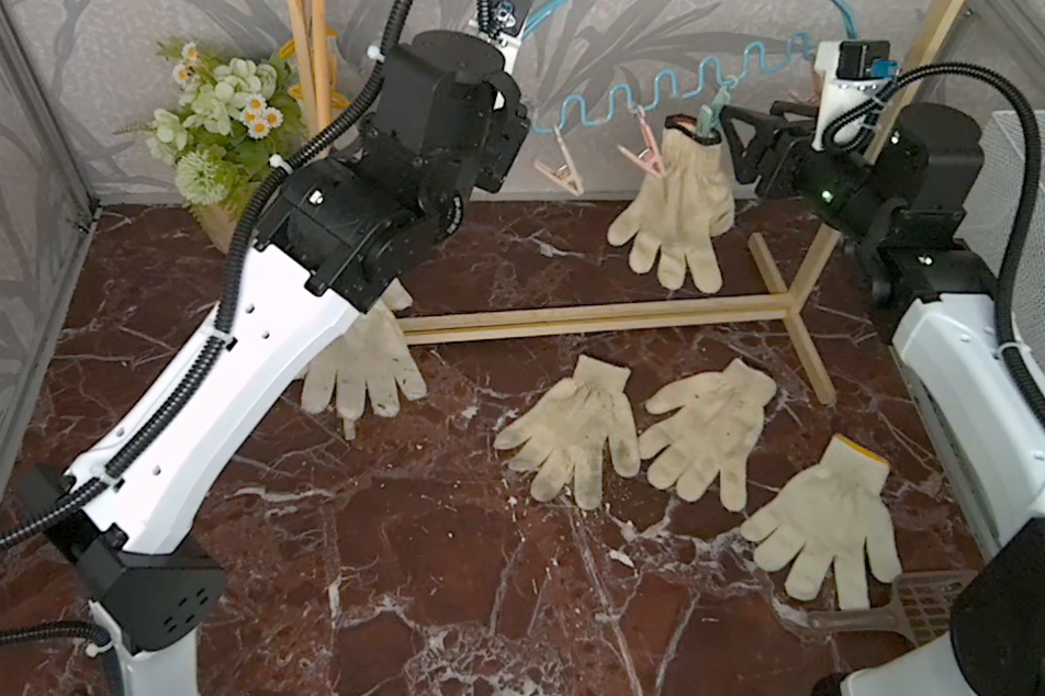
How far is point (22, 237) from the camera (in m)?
1.112
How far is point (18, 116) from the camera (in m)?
1.095
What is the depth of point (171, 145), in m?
0.923
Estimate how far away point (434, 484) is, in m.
0.942
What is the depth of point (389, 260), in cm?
46.6
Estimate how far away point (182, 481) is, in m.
0.440
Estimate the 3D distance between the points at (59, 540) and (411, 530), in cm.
47.8
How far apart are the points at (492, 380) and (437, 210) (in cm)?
55.6
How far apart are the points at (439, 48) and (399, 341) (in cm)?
39.3
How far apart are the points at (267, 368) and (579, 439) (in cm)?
60.2
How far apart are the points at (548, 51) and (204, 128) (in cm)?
46.8
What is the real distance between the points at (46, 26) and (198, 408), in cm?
80.2
